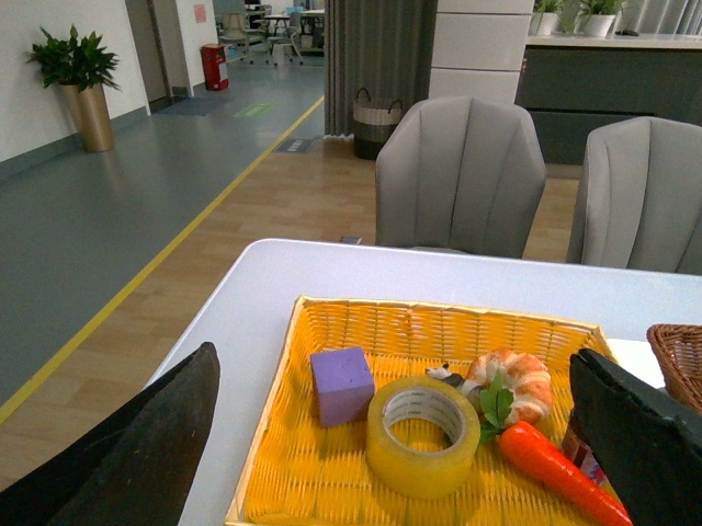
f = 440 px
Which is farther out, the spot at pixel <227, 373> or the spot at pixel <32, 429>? the spot at pixel <32, 429>
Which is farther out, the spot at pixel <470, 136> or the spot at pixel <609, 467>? the spot at pixel <470, 136>
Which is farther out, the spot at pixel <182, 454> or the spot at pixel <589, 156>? the spot at pixel <589, 156>
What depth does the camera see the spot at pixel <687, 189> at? 100.0 centimeters
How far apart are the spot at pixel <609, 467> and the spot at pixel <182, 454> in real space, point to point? 8.4 centimeters
